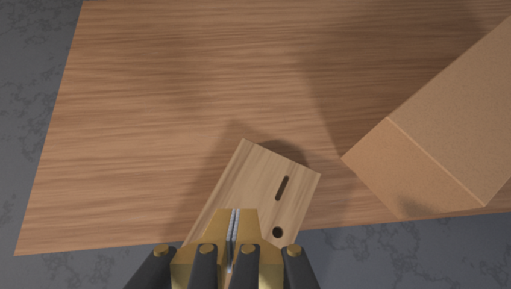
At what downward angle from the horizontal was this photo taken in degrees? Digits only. 68
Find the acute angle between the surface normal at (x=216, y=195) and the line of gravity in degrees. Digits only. 0
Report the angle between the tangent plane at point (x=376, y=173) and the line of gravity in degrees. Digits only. 0
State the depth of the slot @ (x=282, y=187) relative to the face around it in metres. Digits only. 0.005
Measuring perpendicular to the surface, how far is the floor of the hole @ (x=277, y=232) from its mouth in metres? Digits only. 0.015
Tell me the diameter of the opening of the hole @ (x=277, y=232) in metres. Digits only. 0.008
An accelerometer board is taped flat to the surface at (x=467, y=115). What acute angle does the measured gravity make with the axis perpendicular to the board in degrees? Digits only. 0
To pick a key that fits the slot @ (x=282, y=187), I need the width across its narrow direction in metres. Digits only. 0.004
